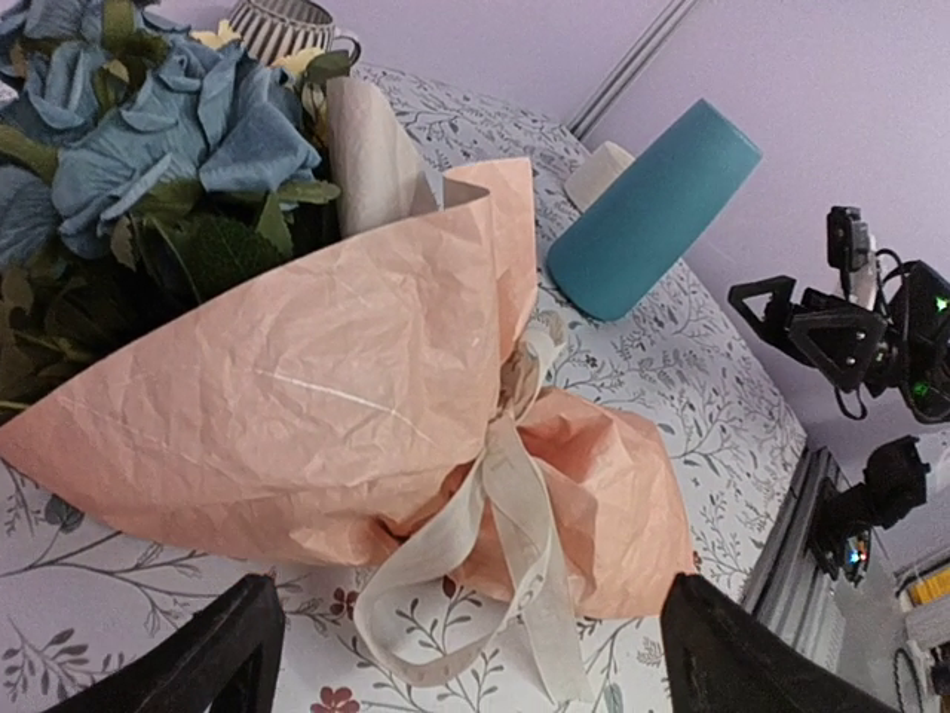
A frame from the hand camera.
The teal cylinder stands 20.5 cm high.
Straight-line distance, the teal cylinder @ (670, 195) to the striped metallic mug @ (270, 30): 35.1 cm.
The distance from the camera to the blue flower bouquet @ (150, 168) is 12.4 cm.
